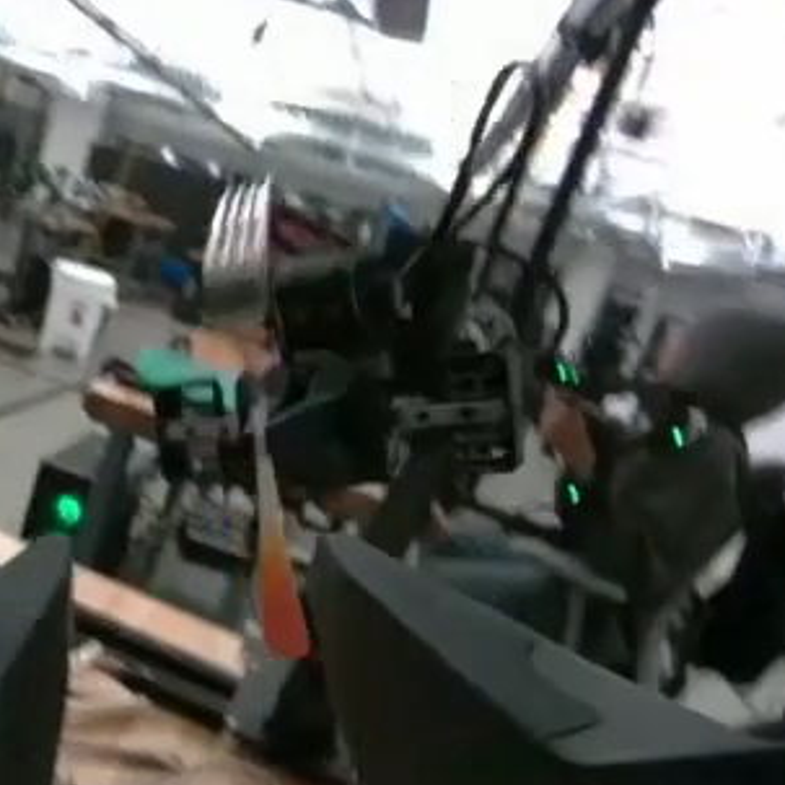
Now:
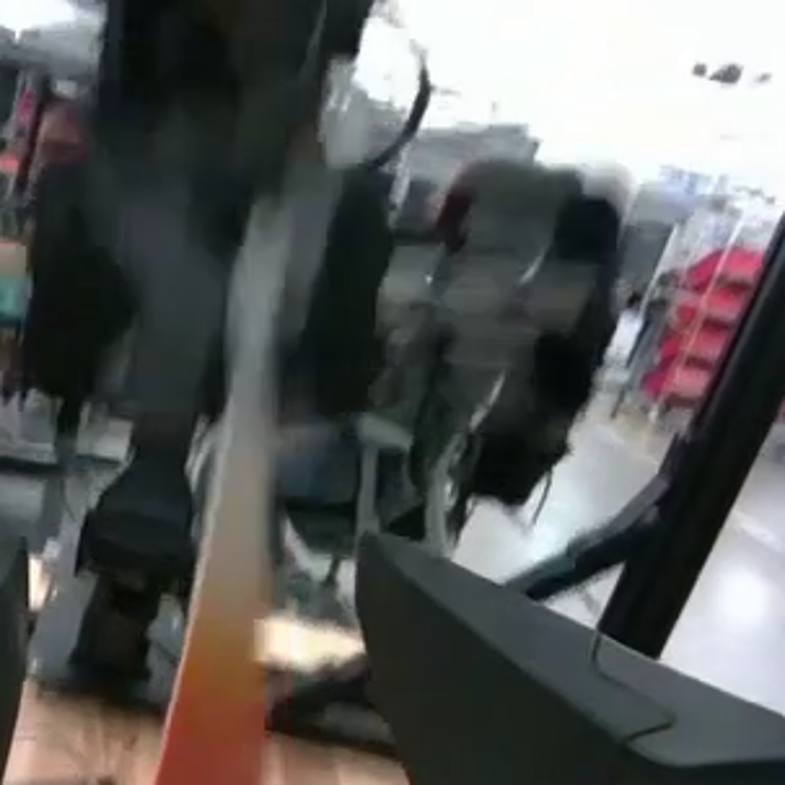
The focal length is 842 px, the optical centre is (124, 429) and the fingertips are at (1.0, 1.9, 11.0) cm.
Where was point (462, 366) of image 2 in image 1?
[672, 518]
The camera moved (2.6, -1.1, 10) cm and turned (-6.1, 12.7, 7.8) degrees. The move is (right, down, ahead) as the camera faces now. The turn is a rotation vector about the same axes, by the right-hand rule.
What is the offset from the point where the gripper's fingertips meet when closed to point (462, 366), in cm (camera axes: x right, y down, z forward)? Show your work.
Same point in image 1: (672, 518)
Lens distortion: too large to triangulate
Depth ≈ 21.0 cm
Right of the camera = (x - centre x) * depth / focal length = (462 - 124) * 21.0 / 842 = 8.4 cm
Down from the camera = (y - centre y) * depth / focal length = (366 - 429) * 21.0 / 842 = -1.6 cm
From the fingertips = (right, down, depth) - fingertips = (8.4, -1.6, 21.0) - (1.0, 1.9, 11.0) = (7.4, -3.5, 10.0) cm
If I closed now, would that point be between the fingertips? no
